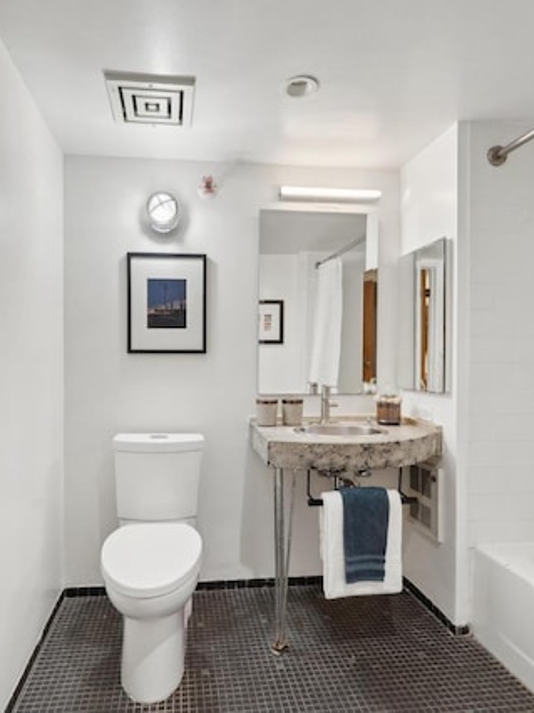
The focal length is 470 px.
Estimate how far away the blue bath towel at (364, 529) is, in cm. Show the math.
Edges: (364, 486), (368, 582)
True span ≈ 38.9 cm
Span in pixels = √((368 - 364)² + (582 - 486)²) = 96 px
Distance = focal length × true span / span in pixels = 470 × 38.9 / 96 = 190.4 cm
